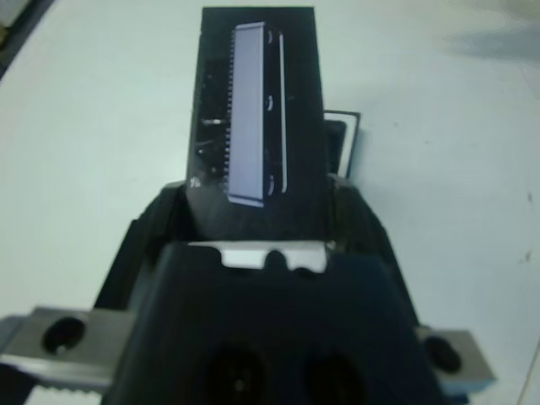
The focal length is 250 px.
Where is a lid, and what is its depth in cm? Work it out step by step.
Position in the image: (257, 118)
Edge pixels: (191, 124), (322, 124)
Span in the image = 322 − 191 = 131 px
Real span ≈ 5.5 cm
Distance = focal length × real span ÷ span in the image = 250 × 5.5 ÷ 131 = 10.5 cm
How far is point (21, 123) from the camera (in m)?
0.359
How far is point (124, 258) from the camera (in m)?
0.072
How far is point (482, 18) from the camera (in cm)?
24.7
